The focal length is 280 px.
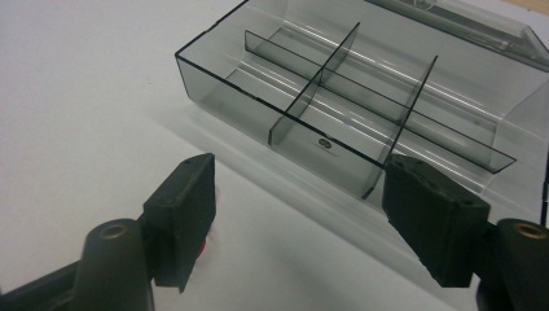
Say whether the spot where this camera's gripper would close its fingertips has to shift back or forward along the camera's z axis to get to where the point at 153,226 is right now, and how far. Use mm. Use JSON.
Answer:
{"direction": "back", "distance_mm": 44}

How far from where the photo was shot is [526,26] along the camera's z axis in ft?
0.82

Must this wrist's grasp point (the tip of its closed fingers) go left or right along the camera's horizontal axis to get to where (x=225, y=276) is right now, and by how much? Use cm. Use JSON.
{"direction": "left", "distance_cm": 3.2}

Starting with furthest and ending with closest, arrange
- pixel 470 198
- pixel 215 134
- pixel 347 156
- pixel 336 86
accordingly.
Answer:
1. pixel 336 86
2. pixel 215 134
3. pixel 347 156
4. pixel 470 198

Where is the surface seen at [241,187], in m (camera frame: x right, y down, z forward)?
(-0.018, 0.018, 0.159)

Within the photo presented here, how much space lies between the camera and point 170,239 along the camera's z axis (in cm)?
6.7

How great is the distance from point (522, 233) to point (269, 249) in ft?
0.34

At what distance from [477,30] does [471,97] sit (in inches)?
3.45

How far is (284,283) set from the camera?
13.5 cm

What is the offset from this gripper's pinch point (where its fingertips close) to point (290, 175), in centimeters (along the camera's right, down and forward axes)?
(0.1, 0.5, 5.3)

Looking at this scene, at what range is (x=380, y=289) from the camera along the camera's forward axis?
0.14m

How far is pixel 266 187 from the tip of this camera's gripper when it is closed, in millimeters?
51

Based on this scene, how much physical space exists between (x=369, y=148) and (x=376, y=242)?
5.8cm

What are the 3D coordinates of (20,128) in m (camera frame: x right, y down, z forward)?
(-0.153, -0.016, 0.168)

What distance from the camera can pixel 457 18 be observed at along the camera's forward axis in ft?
0.84

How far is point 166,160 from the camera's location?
0.538 feet

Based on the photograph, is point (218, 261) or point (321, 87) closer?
point (218, 261)

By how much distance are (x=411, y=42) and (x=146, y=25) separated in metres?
0.20

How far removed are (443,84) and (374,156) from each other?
9.0 centimetres

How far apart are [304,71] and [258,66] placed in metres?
0.04

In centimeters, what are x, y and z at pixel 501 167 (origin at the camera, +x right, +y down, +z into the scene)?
(12.8, 0.7, 15.7)

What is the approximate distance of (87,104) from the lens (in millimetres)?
181

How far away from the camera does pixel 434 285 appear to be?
0.14m

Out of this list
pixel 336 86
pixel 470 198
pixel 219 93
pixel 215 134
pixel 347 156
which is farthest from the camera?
pixel 336 86

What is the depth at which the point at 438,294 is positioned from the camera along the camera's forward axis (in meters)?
0.14

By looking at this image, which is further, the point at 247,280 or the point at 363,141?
the point at 363,141

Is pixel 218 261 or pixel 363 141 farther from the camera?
pixel 363 141
